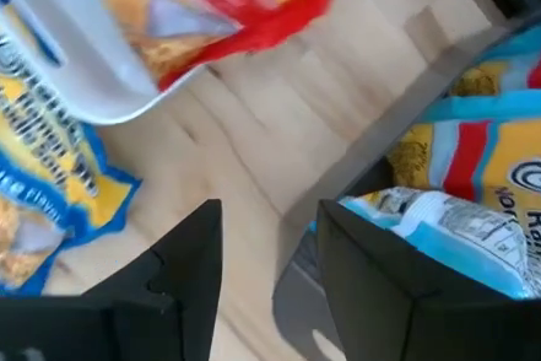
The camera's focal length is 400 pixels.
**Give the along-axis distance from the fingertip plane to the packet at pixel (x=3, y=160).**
About 0.099 metres.

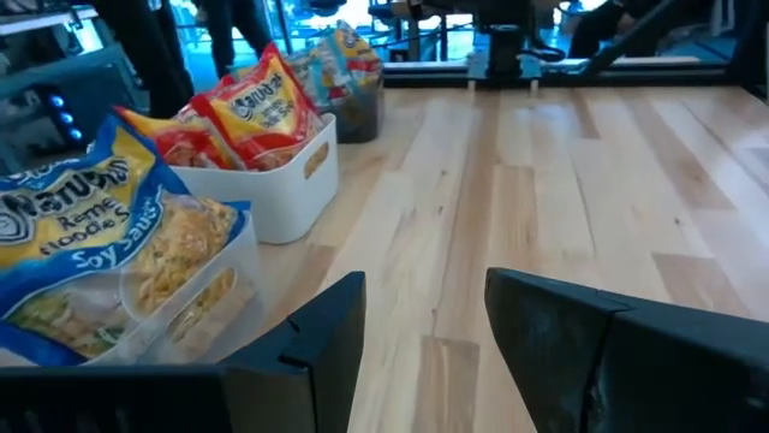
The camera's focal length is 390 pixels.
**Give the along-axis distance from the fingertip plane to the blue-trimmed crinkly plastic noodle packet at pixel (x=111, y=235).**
About 0.091 metres.

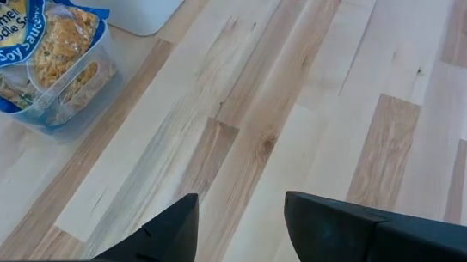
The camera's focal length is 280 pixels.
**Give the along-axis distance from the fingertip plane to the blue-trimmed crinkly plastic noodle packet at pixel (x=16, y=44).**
About 0.157 metres.

